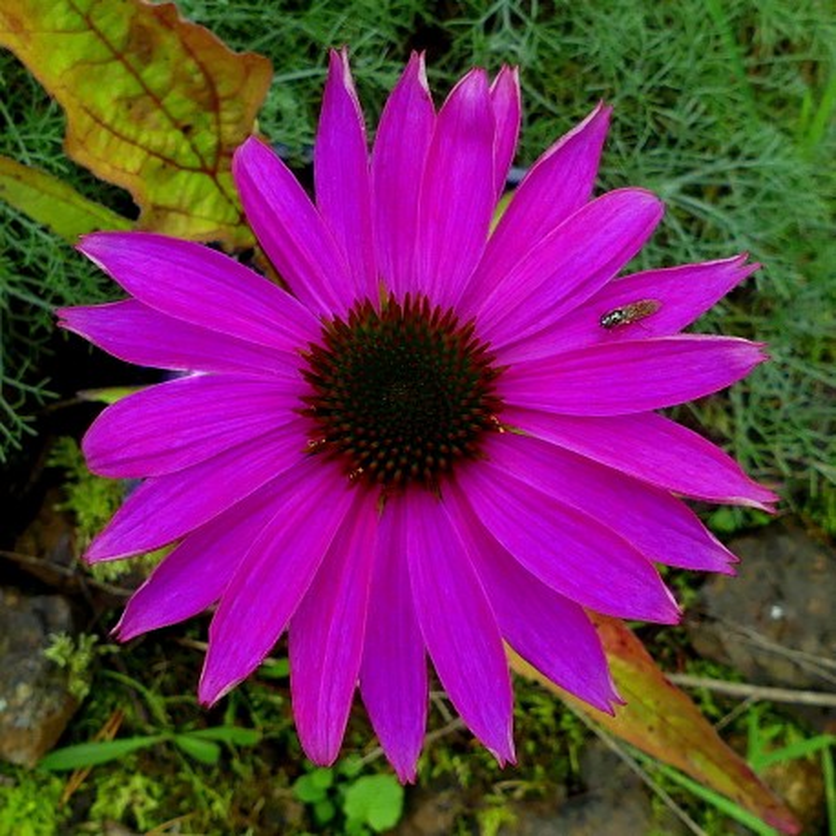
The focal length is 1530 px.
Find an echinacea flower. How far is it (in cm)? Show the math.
Pixel: (417, 415)
Opposite edges: (203, 700), (625, 190)
Size in the image = sqrt((625 - 203)**2 + (700 - 190)**2) = 662 px
True size ~ 9.3 cm
Depth = focal length * true size / size in the image = 1530 * 9.3 / 662 = 21.5 cm
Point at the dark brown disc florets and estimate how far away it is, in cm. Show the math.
Pixel: (400, 393)
Opposite edges: (313, 389), (499, 398)
Size in the image = sqrt((499 - 313)**2 + (398 - 389)**2) = 186 px
True size ~ 2.8 cm
Depth = focal length * true size / size in the image = 1530 * 2.8 / 186 = 23.0 cm
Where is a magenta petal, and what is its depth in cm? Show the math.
Pixel: (393, 652)
Opposite edges: (389, 502), (404, 780)
Size in the image = sqrt((404 - 389)**2 + (780 - 502)**2) = 278 px
True size ~ 3.9 cm
Depth = focal length * true size / size in the image = 1530 * 3.9 / 278 = 21.5 cm
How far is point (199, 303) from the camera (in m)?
0.215
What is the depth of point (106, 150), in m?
0.245
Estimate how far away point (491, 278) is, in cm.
22.4
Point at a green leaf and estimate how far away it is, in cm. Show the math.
Pixel: (95, 752)
Opposite edges: (39, 763), (163, 738)
Size in the image = sqrt((163 - 39)**2 + (763 - 738)**2) = 126 px
True size ~ 2.4 cm
Depth = focal length * true size / size in the image = 1530 * 2.4 / 126 = 29.1 cm
